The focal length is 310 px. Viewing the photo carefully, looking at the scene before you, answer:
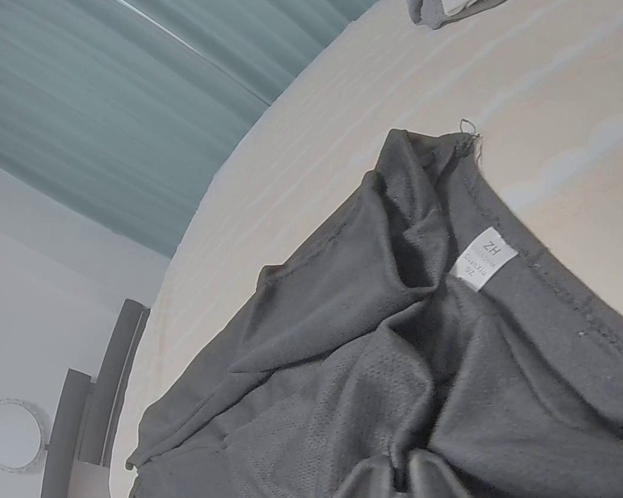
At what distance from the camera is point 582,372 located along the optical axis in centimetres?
6.4

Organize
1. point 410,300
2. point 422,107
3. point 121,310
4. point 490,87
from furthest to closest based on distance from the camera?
point 121,310 → point 422,107 → point 490,87 → point 410,300

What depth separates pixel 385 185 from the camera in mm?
181

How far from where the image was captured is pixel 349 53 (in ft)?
2.033

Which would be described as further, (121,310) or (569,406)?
(121,310)

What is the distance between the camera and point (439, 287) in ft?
0.381

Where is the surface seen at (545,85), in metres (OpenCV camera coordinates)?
(0.128, -0.103, 0.137)

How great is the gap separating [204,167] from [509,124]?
2.023 m

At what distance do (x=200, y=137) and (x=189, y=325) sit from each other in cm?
158.0

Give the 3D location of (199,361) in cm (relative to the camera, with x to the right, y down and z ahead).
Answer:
(-13.1, 12.1, 33.2)

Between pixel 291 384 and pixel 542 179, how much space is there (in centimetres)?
17.5

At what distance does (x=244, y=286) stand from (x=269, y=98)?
1.507m

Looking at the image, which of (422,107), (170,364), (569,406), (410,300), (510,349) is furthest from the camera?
(170,364)

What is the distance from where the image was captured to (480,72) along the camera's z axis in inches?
7.65

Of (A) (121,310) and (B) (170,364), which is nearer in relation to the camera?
(B) (170,364)

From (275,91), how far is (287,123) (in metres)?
1.050

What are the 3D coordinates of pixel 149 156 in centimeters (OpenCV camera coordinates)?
(-103.7, -59.3, 191.2)

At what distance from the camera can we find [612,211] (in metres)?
0.080

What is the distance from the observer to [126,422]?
69.2 cm

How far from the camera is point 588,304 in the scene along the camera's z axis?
0.239 feet

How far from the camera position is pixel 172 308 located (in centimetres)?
70.8

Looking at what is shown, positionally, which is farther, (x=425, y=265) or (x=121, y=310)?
(x=121, y=310)

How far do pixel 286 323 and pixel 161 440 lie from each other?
0.908 ft
